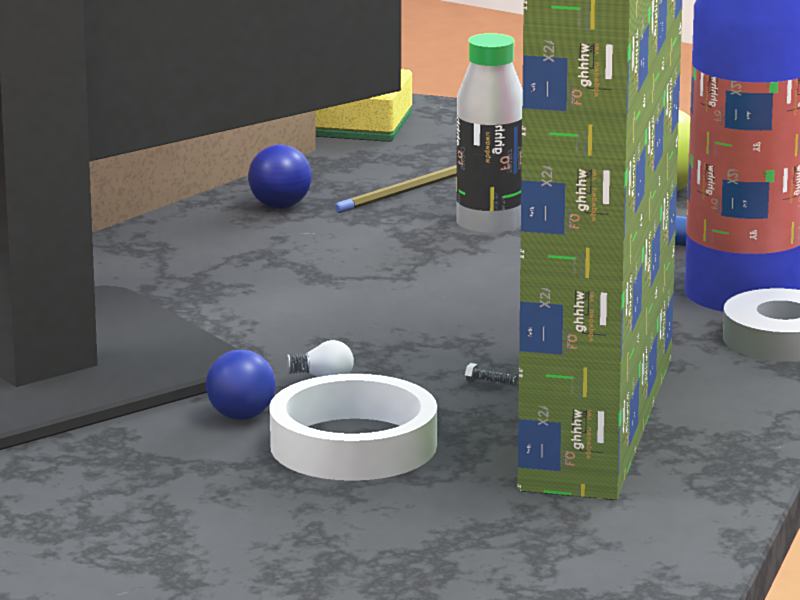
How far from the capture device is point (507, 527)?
1.71 metres

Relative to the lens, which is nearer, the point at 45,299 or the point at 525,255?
the point at 525,255

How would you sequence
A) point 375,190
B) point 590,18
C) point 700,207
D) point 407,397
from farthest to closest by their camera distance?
point 375,190
point 700,207
point 407,397
point 590,18

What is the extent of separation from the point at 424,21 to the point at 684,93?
51.8cm

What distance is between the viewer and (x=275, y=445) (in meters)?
1.79

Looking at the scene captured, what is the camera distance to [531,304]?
1.71 metres

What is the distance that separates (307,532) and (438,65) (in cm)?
308.6

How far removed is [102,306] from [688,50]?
2.93m

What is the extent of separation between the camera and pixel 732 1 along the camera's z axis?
1.93m

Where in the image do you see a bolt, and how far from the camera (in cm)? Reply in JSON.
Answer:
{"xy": [488, 375], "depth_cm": 189.2}

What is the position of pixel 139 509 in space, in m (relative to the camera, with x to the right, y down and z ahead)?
(-0.140, 0.113, 1.736)

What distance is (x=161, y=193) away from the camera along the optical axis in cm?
217.7

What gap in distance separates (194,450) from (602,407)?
9.42 inches

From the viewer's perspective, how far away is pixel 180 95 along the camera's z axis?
190.7 centimetres

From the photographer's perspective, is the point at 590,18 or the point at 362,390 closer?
the point at 590,18

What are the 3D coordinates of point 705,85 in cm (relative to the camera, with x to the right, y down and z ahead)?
(18.5, -13.0, 196.0)

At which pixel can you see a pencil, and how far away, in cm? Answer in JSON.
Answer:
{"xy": [396, 189], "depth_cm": 219.8}

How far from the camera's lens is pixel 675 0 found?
5.966ft

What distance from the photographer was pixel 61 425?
1.83m
